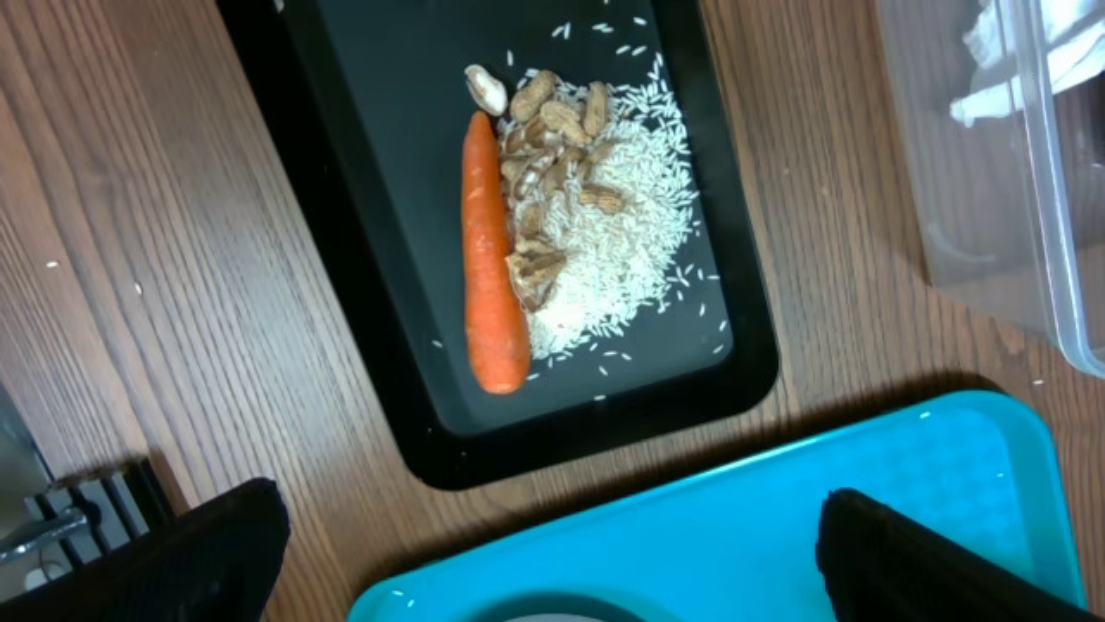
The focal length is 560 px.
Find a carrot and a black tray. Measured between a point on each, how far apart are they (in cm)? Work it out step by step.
Carrot: pixel (496, 329), depth ~ 26.8 cm
Black tray: pixel (354, 63), depth ~ 26.7 cm
Offset in the image plane ~ 14.4 cm
Depth offset = 26.8 - 26.7 = 0.1 cm
Distance = sqrt(offset in the image plane**2 + depth offset**2) = sqrt(14.4**2 + 0.1**2) = 14.4 cm
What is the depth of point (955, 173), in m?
0.234
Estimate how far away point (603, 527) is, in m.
0.326
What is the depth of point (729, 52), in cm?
26.6
